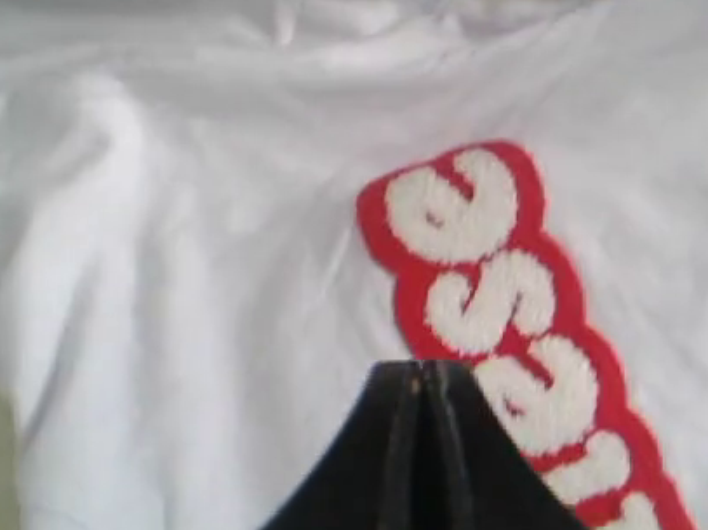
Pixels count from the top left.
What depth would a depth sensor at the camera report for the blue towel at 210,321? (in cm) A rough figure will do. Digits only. not in the image
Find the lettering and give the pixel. 510,322
